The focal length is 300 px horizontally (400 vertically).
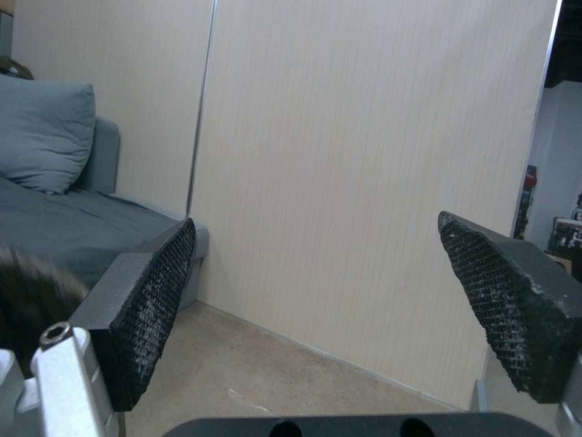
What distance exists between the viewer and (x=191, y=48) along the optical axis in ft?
4.200

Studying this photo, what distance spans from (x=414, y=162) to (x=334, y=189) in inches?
11.70

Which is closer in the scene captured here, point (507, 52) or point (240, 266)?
point (507, 52)

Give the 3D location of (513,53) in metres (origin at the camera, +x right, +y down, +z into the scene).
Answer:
(0.680, -0.384, 0.900)

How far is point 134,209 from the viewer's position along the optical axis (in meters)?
1.263

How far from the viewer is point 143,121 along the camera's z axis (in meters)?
1.396

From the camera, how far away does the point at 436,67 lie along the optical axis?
3.223 ft

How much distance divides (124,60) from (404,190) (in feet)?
4.369

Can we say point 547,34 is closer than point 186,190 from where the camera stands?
Yes

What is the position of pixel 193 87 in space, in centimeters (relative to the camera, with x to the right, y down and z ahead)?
(-43.6, -43.9, 130.0)

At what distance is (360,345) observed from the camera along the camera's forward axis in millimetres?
1195

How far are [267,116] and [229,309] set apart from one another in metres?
0.664

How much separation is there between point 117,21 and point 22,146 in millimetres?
576

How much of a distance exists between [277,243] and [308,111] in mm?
422

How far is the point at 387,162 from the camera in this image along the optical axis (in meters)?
1.084

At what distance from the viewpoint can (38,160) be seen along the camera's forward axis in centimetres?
117.3

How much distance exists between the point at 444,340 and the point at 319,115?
785 millimetres

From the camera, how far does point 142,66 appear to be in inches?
53.69

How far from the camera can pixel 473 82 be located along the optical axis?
94.6 cm

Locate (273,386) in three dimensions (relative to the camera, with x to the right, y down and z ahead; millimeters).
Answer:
(-61, 412, 977)
